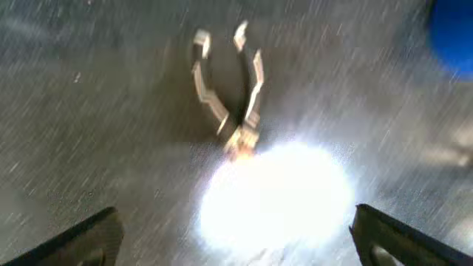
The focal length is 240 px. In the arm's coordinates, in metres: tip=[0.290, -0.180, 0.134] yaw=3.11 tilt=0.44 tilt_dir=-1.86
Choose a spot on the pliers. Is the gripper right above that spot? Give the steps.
Pliers: at (252, 106)
Spot straight below the gripper: (224, 167)
Gap right in the image ≈ 0.024 m
Gap up in the image ≈ 0.056 m
Image right, in the arm's axes = (cos(yaw), sin(yaw)) = (cos(3.11), sin(3.11)) = (-1.000, 0.032)
Image up, in the arm's axes = (-sin(yaw), cos(yaw)) = (-0.032, -1.000)
Move = gap right · image right + gap up · image up = 0.024 · (-1.000, 0.032) + 0.056 · (-0.032, -1.000) = (-0.026, -0.055) m
New position = tip + move = (0.290, -0.180) + (-0.026, -0.055) = (0.264, -0.235) m
Length of the move = √((-0.026)² + (-0.055)²) = 0.061 m
Lined up (within 0.02 m)? 0.061 ≥ 0.02, so no
